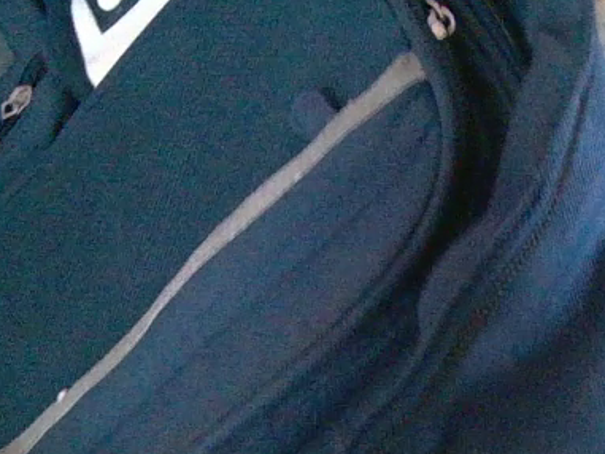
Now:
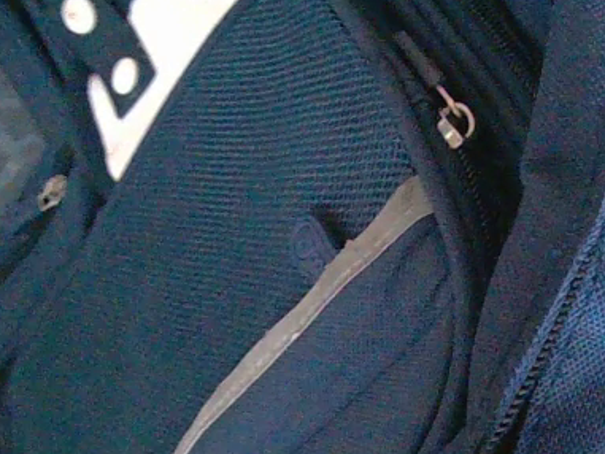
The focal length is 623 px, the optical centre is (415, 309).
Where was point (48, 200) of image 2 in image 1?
[11, 109]
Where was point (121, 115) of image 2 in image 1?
[103, 29]
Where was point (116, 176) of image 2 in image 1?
[95, 81]
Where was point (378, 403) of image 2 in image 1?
[338, 229]
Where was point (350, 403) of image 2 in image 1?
[312, 236]
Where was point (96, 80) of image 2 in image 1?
out of view
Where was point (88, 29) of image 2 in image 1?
out of view
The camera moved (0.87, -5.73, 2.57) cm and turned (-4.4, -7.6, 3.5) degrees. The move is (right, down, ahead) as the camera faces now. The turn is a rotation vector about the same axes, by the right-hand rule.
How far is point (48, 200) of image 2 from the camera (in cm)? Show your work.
In image 1: (11, 109)
Lens distortion: too large to triangulate
Estimated depth ≈ 26.4 cm
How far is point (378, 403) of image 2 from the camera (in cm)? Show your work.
In image 1: (338, 229)
Lens distortion: small
Without the rotation = (338, 229) rotated by (4.4, 7.6, -3.5) degrees = (414, 183)
Disparity in y = 183 - 403 = -220 px
Pixels from centre = 183 - 309 = -126 px
Depth = (focal length * move down - pixels from centre * move ahead) / disparity = (623 * (-5.73) - (-126) * 2.57) / (-220) = (-3569.79 - (-323.82)) / (-220) = -3245.97 / (-220) = 14.8 cm
